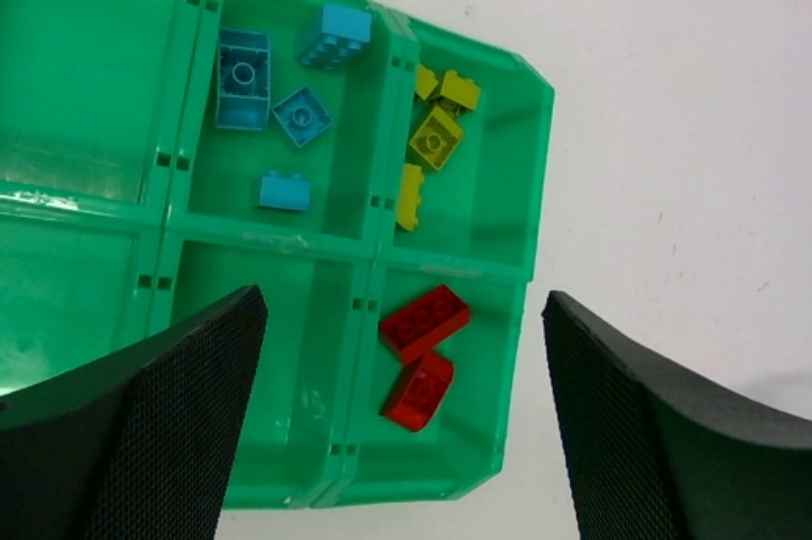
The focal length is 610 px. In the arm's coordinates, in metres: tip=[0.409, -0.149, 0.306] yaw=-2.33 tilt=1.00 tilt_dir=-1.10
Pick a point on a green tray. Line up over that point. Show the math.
Green tray: at (92, 214)
Going straight down, the gripper lands at: (215, 263)
Gap right in the picture ≈ -0.072 m
Gap up in the picture ≈ 0.027 m
Picture right, in the arm's axes = (cos(yaw), sin(yaw)) = (cos(-2.33), sin(-2.33)) = (-0.688, -0.725)
Picture up, in the arm's axes = (-sin(yaw), cos(yaw)) = (0.725, -0.688)
Move = gap right × picture right + gap up × picture up = -0.072 × (-0.688, -0.725) + 0.027 × (0.725, -0.688) = (0.069, 0.034) m
New position = tip + move = (0.409, -0.149) + (0.069, 0.034) = (0.478, -0.115) m
Length of the move = √(0.069² + 0.034²) = 0.077 m
Lined up before the move (within 0.02 m)? 0.077 ≥ 0.02, so no
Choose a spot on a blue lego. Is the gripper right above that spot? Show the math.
Blue lego: at (300, 113)
Going straight down, the gripper lands at: (215, 263)
Gap right in the picture ≈ 0.052 m
Gap up in the picture ≈ 0.104 m
Picture right, in the arm's axes = (cos(yaw), sin(yaw)) = (cos(-2.33), sin(-2.33)) = (-0.688, -0.725)
Picture up, in the arm's axes = (-sin(yaw), cos(yaw)) = (0.725, -0.688)
Move = gap right × picture right + gap up × picture up = 0.052 × (-0.688, -0.725) + 0.104 × (0.725, -0.688) = (0.040, -0.109) m
New position = tip + move = (0.409, -0.149) + (0.040, -0.109) = (0.449, -0.258) m
Length of the move = √(0.040² + (-0.109)²) = 0.116 m
Lined up (within 0.02 m)? 0.116 ≥ 0.02, so no
